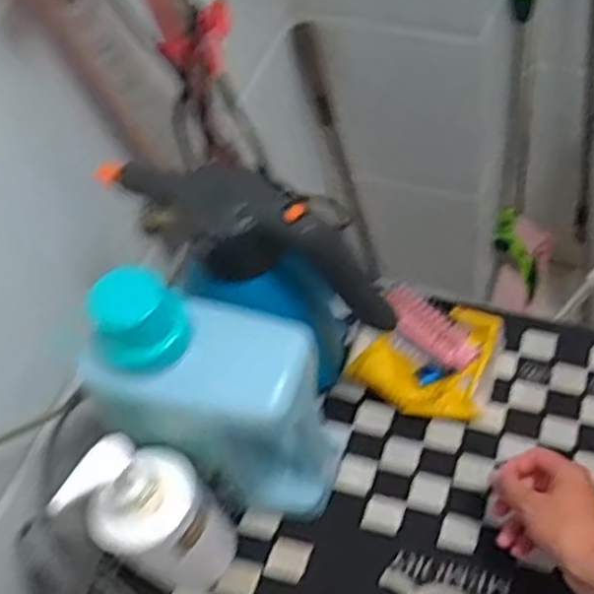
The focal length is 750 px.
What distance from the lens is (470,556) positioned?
641 millimetres

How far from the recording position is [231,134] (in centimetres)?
78.9

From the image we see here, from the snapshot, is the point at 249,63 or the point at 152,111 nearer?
the point at 152,111

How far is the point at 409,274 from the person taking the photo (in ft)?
5.061

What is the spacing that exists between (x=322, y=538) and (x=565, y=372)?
28.7 centimetres

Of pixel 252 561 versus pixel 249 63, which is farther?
pixel 249 63

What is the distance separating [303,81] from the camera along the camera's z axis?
3.721ft

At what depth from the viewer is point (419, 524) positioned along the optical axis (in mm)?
665

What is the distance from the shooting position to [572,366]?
72.7cm

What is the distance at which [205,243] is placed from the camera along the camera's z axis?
574mm

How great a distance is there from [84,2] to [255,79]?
1.729ft

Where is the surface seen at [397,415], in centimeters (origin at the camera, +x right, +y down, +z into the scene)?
(9.8, 11.5, 72.1)

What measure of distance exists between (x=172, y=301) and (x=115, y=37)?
0.798ft

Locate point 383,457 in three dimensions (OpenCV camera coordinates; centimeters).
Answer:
(8.3, 15.3, 70.9)

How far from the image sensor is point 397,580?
0.639m

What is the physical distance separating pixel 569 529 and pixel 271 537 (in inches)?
11.04

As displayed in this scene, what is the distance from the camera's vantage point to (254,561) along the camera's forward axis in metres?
0.670

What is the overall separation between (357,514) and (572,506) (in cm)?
22.2

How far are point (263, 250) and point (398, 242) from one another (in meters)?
0.941

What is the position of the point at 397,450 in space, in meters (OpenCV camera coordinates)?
(0.096, 0.147, 0.708)
